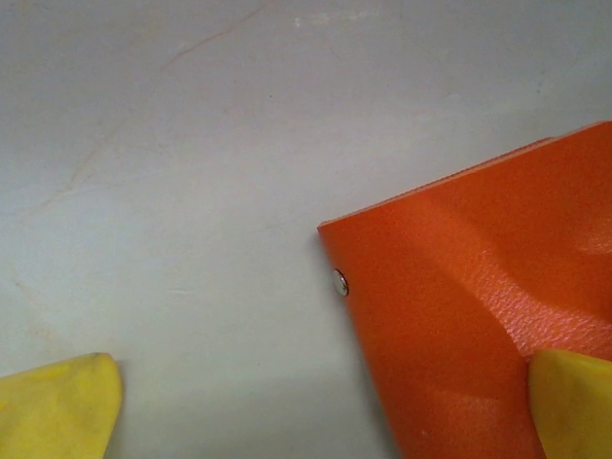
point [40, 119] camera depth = 9.7 cm.
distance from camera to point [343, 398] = 10.1 cm.
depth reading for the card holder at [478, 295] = 8.9 cm.
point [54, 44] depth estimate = 9.7 cm.
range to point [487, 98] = 10.4 cm.
